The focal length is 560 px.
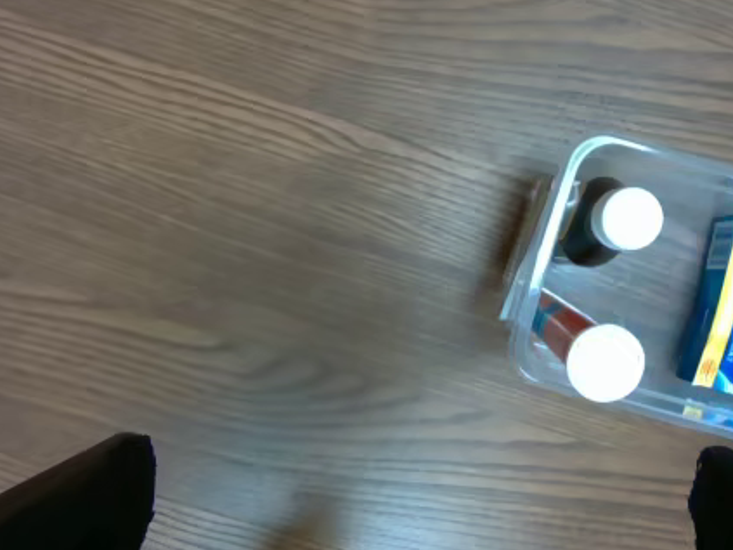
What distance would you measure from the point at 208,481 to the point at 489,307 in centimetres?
22.6

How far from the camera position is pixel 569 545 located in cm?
38.8

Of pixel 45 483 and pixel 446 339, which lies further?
pixel 446 339

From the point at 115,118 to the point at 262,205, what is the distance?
11.0 cm

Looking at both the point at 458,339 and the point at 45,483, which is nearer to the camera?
the point at 45,483

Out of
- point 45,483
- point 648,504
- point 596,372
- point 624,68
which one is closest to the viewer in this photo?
point 45,483

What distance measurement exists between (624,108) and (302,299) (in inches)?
9.89

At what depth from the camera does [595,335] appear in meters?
0.235

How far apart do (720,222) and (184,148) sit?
356mm

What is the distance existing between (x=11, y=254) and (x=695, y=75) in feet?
1.548

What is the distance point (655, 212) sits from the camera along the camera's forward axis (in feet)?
0.824

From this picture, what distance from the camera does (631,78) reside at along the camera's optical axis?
0.358m

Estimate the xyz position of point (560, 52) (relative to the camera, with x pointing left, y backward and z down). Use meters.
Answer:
(-0.129, -0.359, -0.147)

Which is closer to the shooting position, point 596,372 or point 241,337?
point 596,372

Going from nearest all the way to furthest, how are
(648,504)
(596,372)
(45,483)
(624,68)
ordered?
(45,483)
(596,372)
(624,68)
(648,504)

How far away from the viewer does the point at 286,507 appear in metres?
0.398

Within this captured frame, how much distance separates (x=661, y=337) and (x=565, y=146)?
147 mm

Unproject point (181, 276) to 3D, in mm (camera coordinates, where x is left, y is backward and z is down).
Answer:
(122, -388, 1)

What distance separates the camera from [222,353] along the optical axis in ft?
1.281

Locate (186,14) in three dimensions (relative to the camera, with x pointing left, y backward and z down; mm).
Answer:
(116, -372, -168)

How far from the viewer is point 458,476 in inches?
15.30

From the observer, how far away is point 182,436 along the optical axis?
0.397m

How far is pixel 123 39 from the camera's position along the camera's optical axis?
1.235 feet
